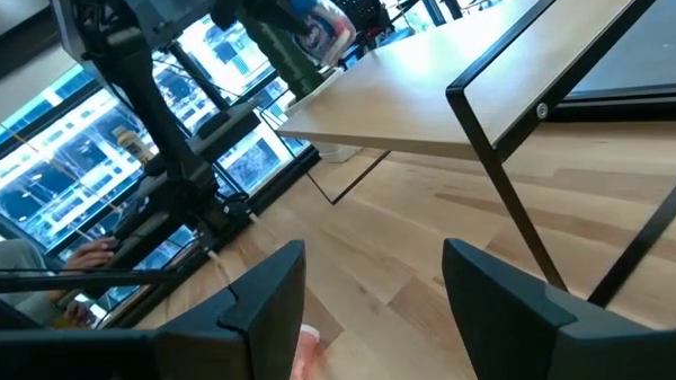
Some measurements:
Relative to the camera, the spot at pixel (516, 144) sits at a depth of 174mm.
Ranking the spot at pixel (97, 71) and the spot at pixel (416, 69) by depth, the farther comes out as the spot at pixel (97, 71).
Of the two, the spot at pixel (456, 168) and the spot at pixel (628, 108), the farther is the spot at pixel (456, 168).
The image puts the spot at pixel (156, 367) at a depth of 36mm.
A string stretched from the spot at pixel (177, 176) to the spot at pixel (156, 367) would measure 704mm.
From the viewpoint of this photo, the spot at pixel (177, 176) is 681mm away.
